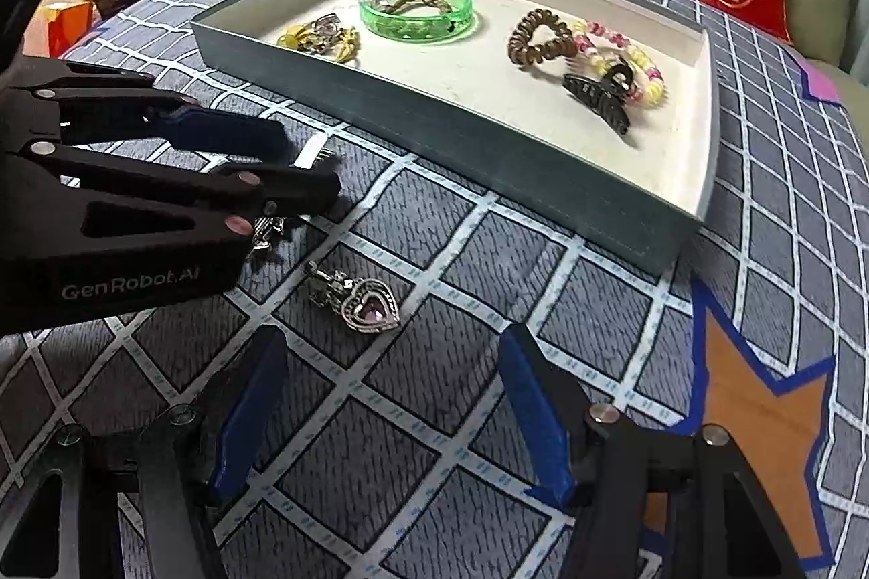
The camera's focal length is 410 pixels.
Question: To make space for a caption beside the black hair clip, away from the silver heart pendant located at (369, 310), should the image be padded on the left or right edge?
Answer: right

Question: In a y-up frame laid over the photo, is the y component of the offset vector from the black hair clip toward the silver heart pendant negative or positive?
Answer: negative

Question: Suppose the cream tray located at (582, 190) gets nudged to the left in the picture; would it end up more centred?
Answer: yes

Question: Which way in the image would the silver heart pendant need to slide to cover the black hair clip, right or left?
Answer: right

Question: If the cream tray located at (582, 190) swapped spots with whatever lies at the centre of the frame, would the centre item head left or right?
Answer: right

